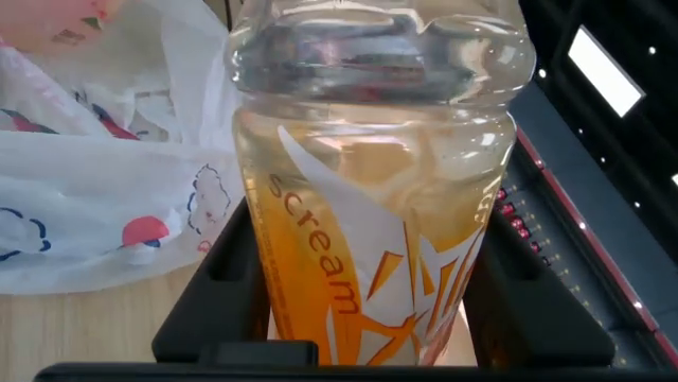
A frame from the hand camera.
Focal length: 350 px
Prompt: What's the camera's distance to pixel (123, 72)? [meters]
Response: About 0.238 m from the camera.

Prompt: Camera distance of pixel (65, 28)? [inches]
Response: Close to 8.1 in.

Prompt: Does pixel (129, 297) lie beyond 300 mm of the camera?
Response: No

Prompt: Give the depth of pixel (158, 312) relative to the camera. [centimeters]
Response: 18.1 cm.

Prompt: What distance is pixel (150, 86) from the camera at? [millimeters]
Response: Estimated at 254 mm.

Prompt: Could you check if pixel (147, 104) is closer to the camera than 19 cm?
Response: No

